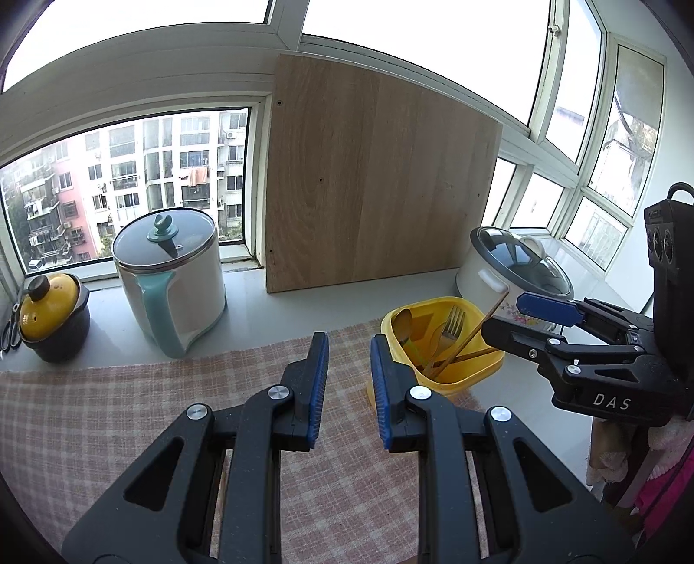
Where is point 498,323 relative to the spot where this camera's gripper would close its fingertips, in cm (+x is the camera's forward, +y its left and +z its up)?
(1.1, -9.1, 0.5)

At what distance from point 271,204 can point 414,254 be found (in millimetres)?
336

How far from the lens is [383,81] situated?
367 millimetres

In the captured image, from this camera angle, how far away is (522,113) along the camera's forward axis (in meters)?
0.668

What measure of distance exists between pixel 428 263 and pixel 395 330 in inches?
14.76

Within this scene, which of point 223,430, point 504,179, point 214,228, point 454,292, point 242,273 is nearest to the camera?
point 223,430

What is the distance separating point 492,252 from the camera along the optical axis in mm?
468

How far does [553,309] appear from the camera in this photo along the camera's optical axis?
0.532ft

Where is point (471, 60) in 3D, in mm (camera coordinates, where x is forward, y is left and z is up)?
(491, -332, 578)

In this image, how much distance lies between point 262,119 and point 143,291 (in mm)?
320

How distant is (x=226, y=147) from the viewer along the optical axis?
416mm

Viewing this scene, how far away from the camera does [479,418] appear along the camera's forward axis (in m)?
0.065

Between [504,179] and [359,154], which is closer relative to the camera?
[359,154]

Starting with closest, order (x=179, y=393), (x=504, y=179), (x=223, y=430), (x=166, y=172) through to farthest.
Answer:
(x=223, y=430), (x=179, y=393), (x=166, y=172), (x=504, y=179)

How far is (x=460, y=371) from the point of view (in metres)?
0.331

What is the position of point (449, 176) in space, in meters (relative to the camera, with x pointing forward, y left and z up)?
(0.526, -0.220, 0.212)

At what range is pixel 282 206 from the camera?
0.409 meters

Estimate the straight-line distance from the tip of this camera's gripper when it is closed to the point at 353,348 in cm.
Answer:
29.1

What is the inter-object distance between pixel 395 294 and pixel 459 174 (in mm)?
307

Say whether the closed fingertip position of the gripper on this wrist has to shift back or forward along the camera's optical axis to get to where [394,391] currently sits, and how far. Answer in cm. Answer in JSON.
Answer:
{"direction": "back", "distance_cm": 5.3}

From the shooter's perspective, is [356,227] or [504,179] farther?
[504,179]

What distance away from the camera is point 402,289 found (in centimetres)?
56.3

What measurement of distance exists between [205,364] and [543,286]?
57.8 centimetres

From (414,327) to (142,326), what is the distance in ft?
1.314

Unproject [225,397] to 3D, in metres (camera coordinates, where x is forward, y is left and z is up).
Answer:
(0.296, 0.160, -0.160)

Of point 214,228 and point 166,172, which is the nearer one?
point 214,228

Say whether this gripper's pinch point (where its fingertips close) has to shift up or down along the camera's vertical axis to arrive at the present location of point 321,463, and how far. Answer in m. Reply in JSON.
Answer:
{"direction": "down", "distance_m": 0.187}
